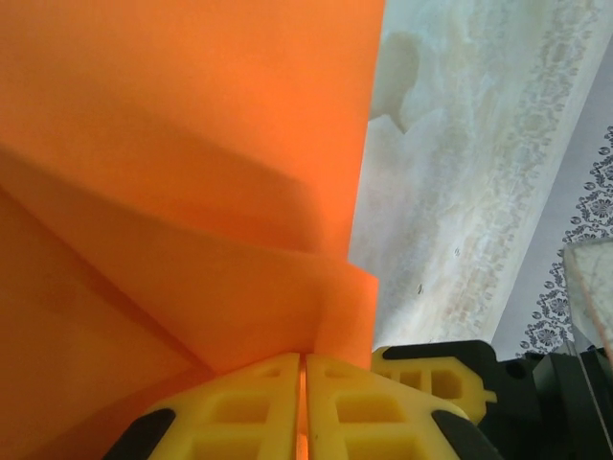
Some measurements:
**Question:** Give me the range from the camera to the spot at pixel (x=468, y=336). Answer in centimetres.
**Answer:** I'd estimate 41.0 centimetres.

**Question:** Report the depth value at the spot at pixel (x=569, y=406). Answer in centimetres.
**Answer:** The spot at pixel (x=569, y=406) sits about 9.8 centimetres away.

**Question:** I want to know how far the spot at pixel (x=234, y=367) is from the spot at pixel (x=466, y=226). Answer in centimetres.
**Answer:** Close to 20.3 centimetres.

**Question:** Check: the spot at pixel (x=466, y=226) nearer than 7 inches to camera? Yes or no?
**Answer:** No.

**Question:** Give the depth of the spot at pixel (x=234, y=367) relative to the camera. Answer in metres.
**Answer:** 0.084 metres or so.

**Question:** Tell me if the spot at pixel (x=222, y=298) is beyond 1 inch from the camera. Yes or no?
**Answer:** Yes.

